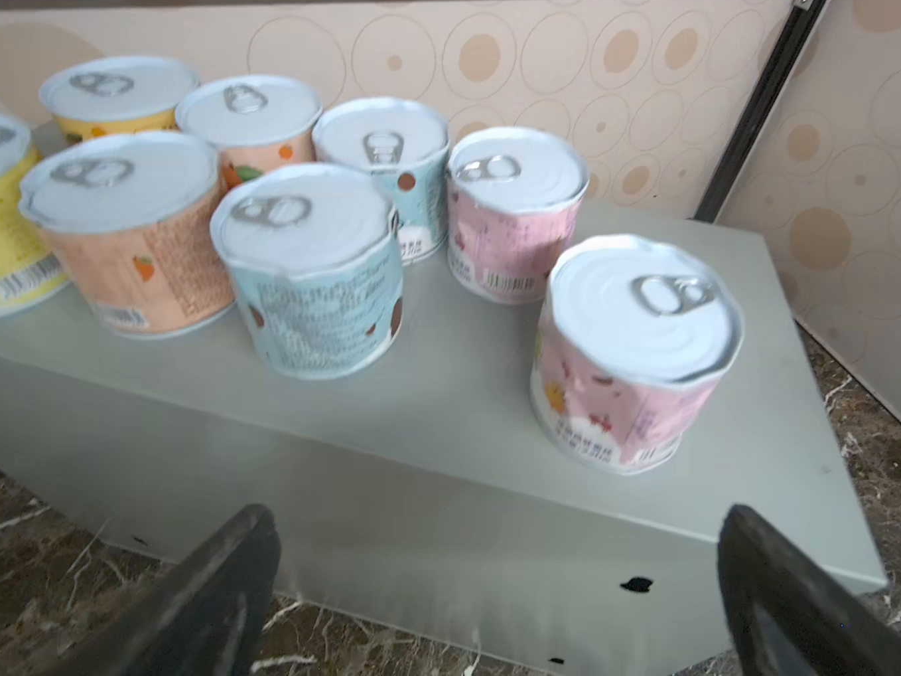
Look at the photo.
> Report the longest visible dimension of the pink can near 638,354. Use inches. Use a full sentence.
Judging from the image, the pink can near 638,354 is about 3.8 in long.
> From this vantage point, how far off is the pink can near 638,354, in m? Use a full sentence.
The z-distance from the camera to the pink can near 638,354 is 0.157 m.
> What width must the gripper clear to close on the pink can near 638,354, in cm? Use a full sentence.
From the image, the width of the pink can near 638,354 is estimated at 6.6 cm.
